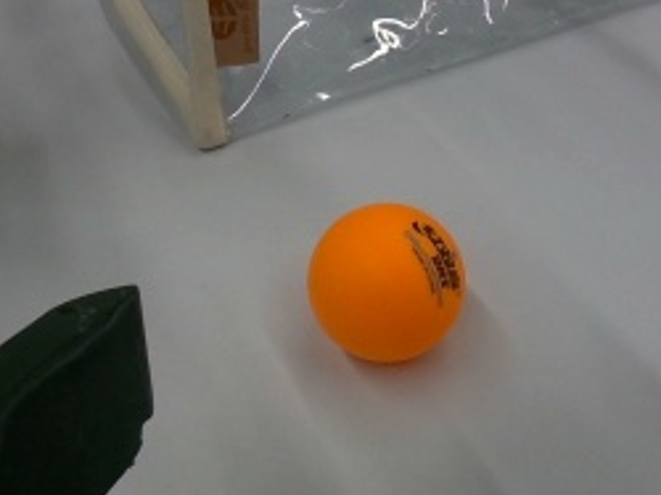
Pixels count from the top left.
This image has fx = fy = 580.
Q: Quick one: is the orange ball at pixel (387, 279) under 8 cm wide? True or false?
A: True
